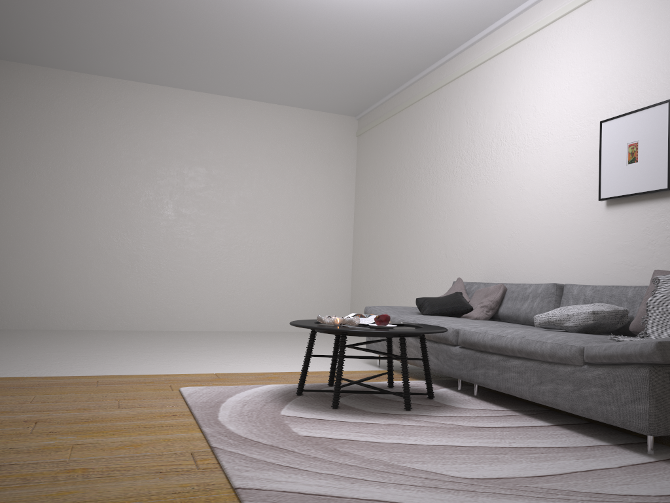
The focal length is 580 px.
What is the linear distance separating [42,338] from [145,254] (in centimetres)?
179

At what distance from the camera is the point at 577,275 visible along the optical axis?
4.37 meters

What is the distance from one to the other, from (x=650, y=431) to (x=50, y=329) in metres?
6.80

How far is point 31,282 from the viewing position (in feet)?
23.0

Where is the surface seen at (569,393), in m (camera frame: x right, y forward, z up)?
(1.02, 2.79, -0.68)

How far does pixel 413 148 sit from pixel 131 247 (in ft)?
12.5

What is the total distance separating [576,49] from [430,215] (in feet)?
8.09

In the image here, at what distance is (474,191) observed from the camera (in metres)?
5.72

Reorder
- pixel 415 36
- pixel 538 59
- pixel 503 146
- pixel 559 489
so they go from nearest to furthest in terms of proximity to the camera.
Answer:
1. pixel 559 489
2. pixel 538 59
3. pixel 503 146
4. pixel 415 36

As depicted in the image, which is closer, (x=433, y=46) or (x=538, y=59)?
(x=538, y=59)

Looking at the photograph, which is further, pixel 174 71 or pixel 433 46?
pixel 174 71

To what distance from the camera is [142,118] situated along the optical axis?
7.55 m

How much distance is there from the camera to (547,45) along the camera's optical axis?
484 centimetres

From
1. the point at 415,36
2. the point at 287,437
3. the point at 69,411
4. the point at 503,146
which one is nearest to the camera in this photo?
the point at 287,437

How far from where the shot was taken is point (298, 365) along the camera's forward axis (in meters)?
4.87

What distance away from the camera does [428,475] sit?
205 cm

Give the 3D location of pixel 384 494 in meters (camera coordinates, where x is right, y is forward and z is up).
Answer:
(0.08, 1.84, -0.77)

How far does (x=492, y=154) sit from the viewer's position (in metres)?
5.47

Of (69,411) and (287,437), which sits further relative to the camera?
(69,411)

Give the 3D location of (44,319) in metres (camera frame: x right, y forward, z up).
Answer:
(-3.80, 7.03, -0.82)

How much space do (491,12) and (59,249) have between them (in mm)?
5646

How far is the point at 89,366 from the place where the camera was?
14.2 ft

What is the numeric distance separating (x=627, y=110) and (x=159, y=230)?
575 cm
